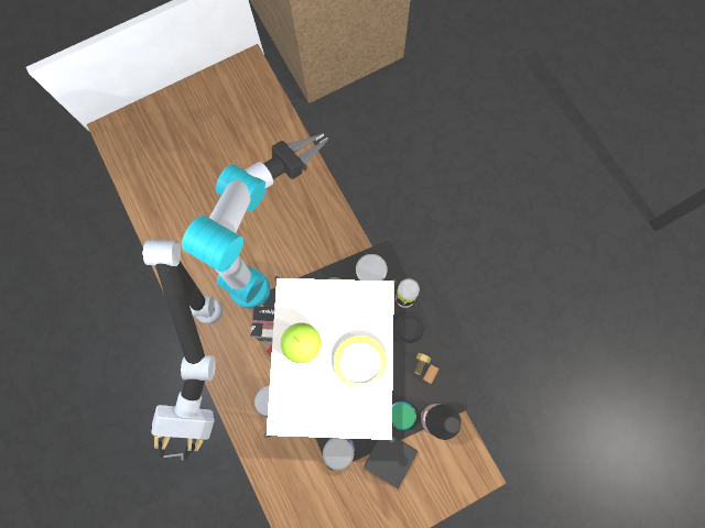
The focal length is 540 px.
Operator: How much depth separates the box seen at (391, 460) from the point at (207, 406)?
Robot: 2.3 ft
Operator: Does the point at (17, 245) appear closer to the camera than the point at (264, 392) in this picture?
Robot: nope
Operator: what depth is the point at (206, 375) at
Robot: 3.8 ft
